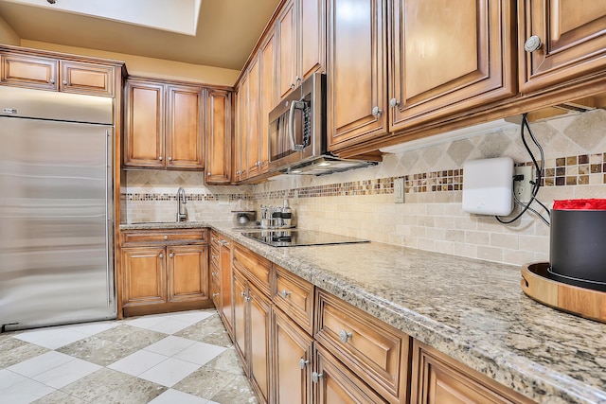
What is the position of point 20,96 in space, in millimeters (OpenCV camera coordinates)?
(-2321, -871, 2645)

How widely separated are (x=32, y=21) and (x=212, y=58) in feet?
5.05

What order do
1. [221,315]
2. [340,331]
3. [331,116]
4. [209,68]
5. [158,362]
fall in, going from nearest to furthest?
[340,331] → [331,116] → [158,362] → [221,315] → [209,68]

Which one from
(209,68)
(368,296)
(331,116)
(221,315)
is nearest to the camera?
(368,296)

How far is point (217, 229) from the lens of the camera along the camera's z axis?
107 inches

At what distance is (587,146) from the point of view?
2.85ft

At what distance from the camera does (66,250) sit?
276 cm

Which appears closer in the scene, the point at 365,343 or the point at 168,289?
the point at 365,343

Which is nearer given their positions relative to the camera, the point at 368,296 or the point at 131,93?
the point at 368,296

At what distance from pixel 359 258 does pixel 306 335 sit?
324mm

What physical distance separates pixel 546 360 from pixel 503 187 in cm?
74

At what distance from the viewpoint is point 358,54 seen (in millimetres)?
1276

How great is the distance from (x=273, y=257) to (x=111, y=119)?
2443 millimetres

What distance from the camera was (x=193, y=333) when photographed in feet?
8.61

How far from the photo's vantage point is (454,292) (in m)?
0.73

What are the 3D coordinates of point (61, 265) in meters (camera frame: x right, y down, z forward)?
(-2.07, 0.54, 2.76)

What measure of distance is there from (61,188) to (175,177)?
3.58 ft

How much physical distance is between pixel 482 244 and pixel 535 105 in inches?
22.1

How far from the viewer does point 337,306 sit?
891 millimetres

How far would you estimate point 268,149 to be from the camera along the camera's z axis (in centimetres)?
227

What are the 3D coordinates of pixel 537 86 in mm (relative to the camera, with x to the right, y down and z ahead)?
(497, -245, 683)

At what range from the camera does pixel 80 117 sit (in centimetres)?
279

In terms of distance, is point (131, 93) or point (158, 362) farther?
point (131, 93)
